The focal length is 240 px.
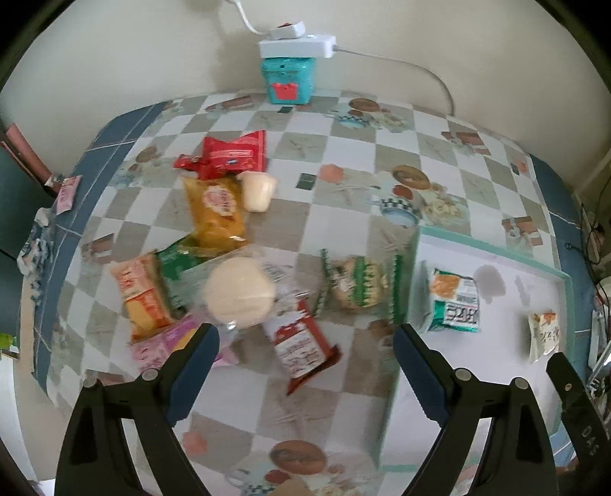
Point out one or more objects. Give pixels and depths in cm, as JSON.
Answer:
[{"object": "green-and-white cracker packet", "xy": [454, 301], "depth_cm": 17.4}, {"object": "jelly cup", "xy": [257, 190], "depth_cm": 22.8}, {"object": "red-and-white packet", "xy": [301, 347], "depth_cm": 17.5}, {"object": "green-striped biscuit pack", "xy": [359, 287], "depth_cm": 19.4}, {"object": "yellow packet", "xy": [215, 208], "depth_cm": 20.3}, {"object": "orange packet", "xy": [143, 295], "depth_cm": 18.6}]

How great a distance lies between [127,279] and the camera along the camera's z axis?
187mm

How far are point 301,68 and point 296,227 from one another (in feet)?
0.82

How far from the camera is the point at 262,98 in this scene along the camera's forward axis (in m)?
0.34

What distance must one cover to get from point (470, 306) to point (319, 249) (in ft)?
0.52

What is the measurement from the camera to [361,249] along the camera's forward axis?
22.9 cm

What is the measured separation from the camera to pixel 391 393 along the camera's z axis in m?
0.18

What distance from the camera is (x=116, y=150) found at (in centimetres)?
33.7

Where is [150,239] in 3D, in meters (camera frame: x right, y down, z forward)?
(-0.192, -0.029, 0.248)

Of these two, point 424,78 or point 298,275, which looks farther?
point 424,78

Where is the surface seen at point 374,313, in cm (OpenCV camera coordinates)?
(6.4, 4.7, 20.5)

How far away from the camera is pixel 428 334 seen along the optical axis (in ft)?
0.63

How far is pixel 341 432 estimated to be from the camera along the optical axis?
0.17 metres

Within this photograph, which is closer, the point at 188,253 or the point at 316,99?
the point at 188,253

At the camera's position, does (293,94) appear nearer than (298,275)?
No

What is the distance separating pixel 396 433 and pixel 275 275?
0.599ft

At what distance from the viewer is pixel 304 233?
23.9cm

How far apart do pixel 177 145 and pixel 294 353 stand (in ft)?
1.19
